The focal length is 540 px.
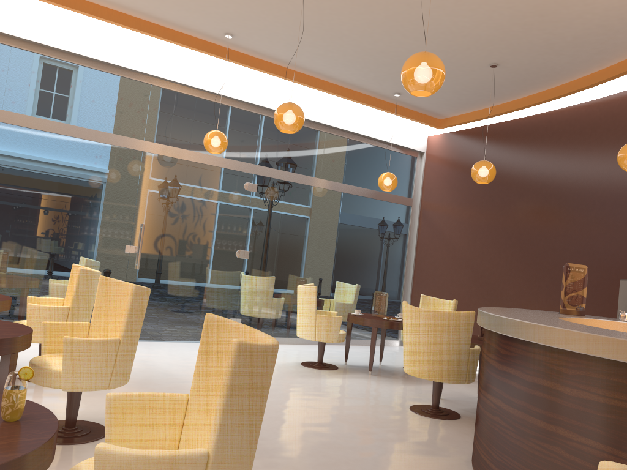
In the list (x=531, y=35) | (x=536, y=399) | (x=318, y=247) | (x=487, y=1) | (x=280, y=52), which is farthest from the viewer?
(x=318, y=247)

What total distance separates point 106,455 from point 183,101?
255 inches

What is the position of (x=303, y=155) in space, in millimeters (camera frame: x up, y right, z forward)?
(1251, -158, 8501)

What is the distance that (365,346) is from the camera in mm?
9167

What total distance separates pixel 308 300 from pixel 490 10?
12.3ft

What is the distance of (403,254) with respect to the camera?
9660 mm

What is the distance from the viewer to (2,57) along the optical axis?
6.27m

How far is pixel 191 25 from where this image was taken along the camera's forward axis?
662 cm

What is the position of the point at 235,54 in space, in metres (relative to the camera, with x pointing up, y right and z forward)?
(2.42, -1.05, 7.28)

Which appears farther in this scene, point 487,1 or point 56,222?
point 56,222

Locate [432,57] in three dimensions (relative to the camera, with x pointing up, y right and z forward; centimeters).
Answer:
(116, 78, 356)

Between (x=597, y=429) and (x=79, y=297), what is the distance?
13.3 ft

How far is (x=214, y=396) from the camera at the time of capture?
7.26 feet

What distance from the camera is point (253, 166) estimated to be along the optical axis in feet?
26.3

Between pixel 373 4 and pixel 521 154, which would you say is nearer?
pixel 373 4

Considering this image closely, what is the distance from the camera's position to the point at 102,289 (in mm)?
3959

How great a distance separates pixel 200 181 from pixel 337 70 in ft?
8.07

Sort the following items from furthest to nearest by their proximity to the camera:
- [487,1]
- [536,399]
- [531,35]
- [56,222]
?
[56,222]
[531,35]
[487,1]
[536,399]

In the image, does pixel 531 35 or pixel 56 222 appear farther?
pixel 56 222

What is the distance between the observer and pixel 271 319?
27.0 feet

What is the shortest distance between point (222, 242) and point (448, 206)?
3.90m

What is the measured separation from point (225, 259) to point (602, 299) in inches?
195

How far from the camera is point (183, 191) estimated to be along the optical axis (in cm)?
747
